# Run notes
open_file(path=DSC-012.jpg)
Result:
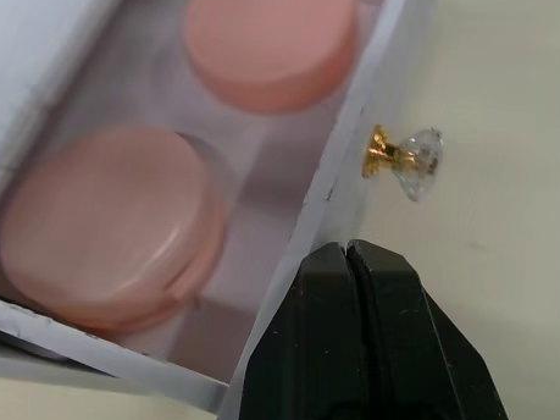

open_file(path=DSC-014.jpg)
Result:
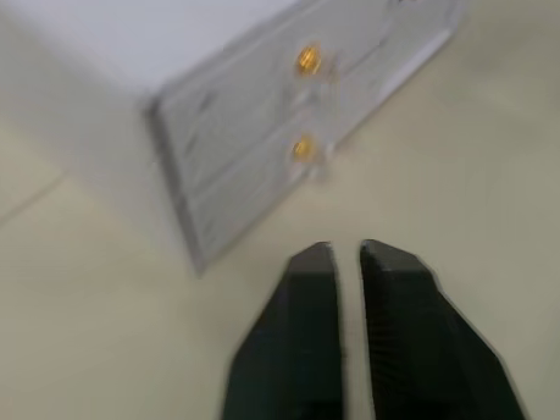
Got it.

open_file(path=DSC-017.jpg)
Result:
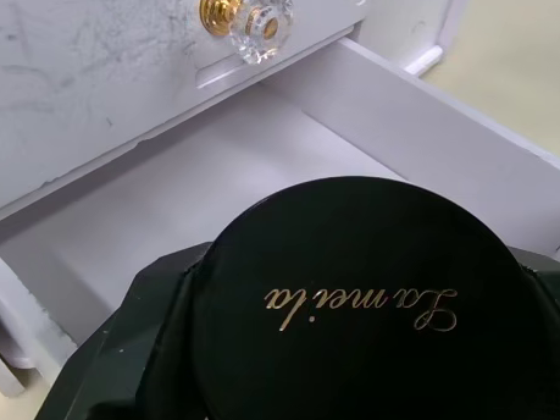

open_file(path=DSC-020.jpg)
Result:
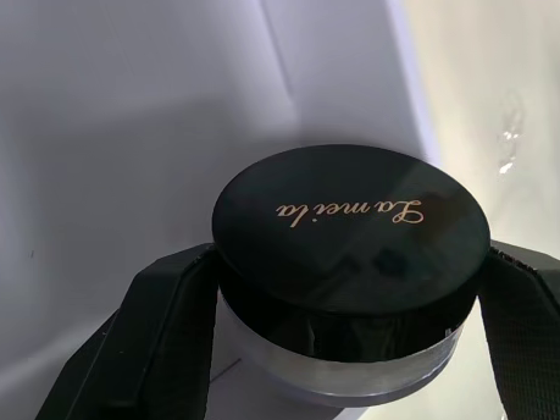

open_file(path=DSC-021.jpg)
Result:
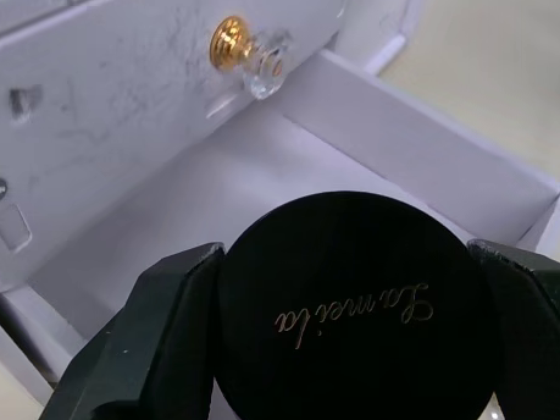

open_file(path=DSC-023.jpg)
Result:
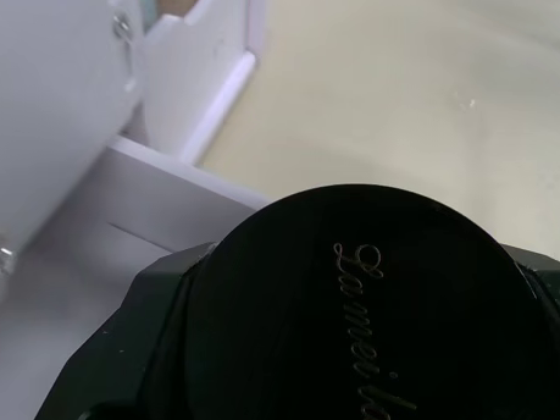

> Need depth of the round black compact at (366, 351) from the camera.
0.066 m
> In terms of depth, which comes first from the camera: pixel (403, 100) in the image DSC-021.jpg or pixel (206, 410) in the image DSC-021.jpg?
Pixel (206, 410) in the image DSC-021.jpg
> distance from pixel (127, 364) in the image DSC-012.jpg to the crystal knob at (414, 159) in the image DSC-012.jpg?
0.077 m
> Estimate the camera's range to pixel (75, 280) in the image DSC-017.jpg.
0.148 m
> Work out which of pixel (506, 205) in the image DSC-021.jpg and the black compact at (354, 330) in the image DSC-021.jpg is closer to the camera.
The black compact at (354, 330) in the image DSC-021.jpg
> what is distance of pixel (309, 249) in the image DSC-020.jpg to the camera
0.082 m
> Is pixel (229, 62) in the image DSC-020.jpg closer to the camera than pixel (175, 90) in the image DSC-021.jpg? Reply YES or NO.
NO
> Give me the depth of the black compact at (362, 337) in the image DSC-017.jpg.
0.067 m
